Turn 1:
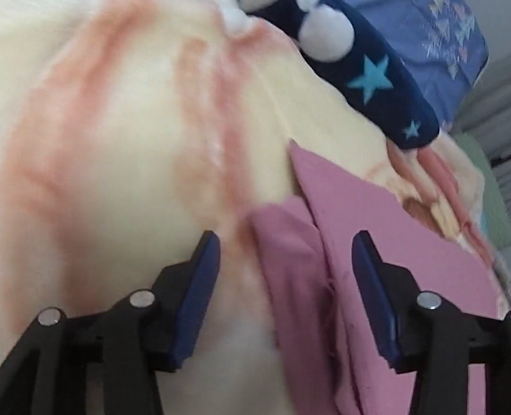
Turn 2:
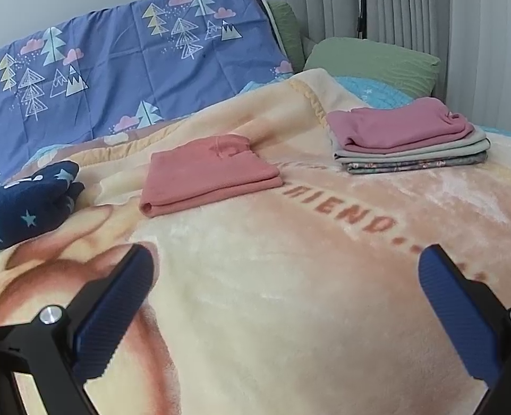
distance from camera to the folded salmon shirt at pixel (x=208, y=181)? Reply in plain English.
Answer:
The depth is 47.0 centimetres.
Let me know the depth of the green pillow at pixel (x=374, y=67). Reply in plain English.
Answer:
Maybe 89.6 centimetres.
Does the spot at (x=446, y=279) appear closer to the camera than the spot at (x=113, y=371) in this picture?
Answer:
Yes
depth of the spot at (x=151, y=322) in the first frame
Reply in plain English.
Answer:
Its depth is about 7.8 centimetres.
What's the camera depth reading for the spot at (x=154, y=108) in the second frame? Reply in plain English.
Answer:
101.4 centimetres, roughly.
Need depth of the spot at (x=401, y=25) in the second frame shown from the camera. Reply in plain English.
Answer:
Close to 89.6 centimetres.
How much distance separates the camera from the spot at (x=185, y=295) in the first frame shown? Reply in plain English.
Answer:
Roughly 8.7 centimetres from the viewpoint.
